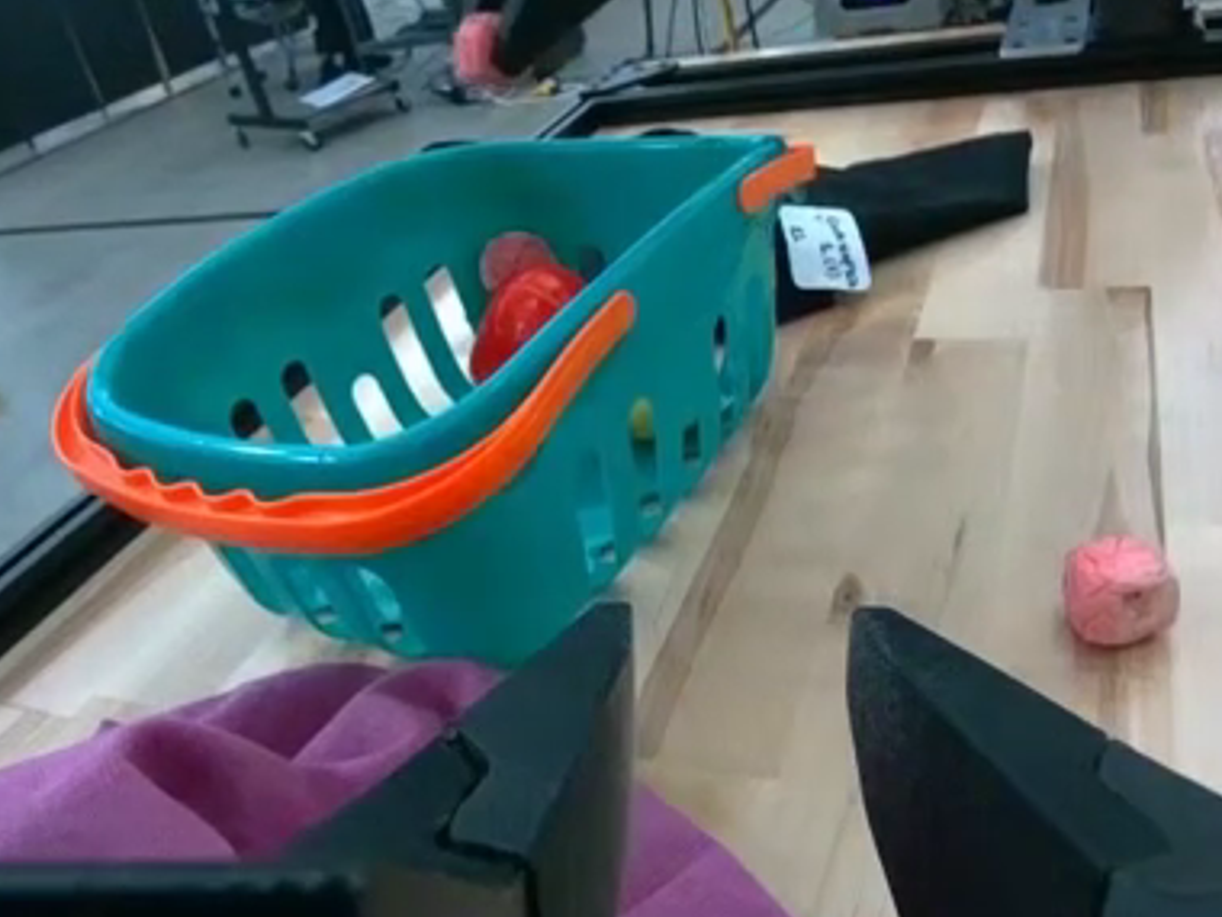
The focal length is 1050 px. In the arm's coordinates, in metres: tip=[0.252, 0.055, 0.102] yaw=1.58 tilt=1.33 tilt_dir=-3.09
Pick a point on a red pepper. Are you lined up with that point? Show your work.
Red pepper: pixel (528, 297)
Where the gripper would land if lowered straight down: below the image
Gap right in the image ~ -0.073 m
Gap up in the image ~ 0.287 m
Image right, in the arm's axes = (cos(yaw), sin(yaw)) = (cos(1.58), sin(1.58)) = (-0.009, 1.000)
Image up, in the arm's axes = (-sin(yaw), cos(yaw)) = (-1.000, -0.009)
Move = gap right * image right + gap up * image up = -0.073 * (-0.009, 1.000) + 0.287 * (-1.000, -0.009) = (-0.286, -0.076) m
Goal = tip + move = (0.252, 0.055) + (-0.286, -0.076) = (-0.034, -0.021) m
Distance to move = sqrt((-0.286)**2 + (-0.076)**2) = 0.296 m
Lined up (within 0.02 m)? 0.296 >= 0.02, so no
